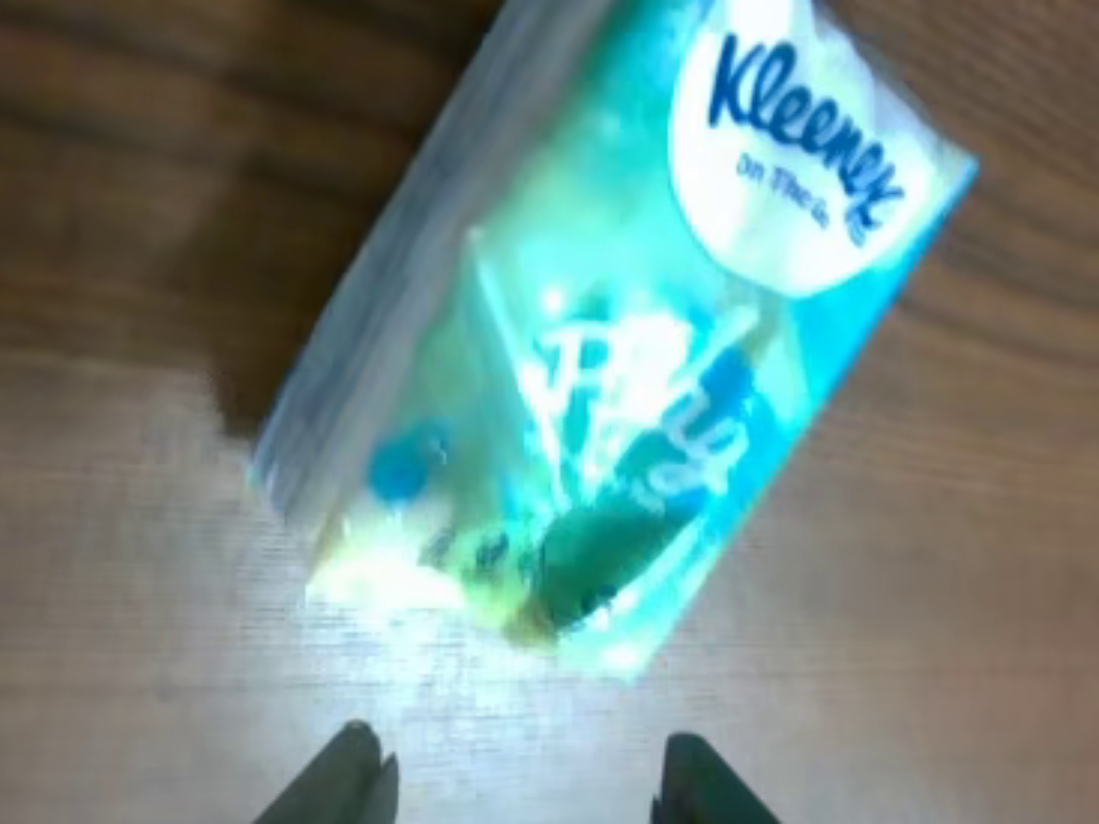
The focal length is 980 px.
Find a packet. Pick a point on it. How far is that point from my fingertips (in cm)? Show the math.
Where the fingertips would meet: pixel (513, 783), depth ~ 9.5 cm
Packet: pixel (681, 190), depth ~ 8.9 cm
Forward = object depth - fingertip depth = 8.9 - 9.5 = -0.6 cm
Right of the fingertips ~ 1.5 cm
Down from the fingertips ~ -5.6 cm
Straight-line distance = sqrt(forward**2 + right**2 + down**2) = sqrt((-0.6)**2 + 1.5**2 + (-5.6)**2) = 5.8 cm
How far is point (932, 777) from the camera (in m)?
0.23
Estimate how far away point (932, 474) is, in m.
0.18
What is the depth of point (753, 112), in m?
0.09
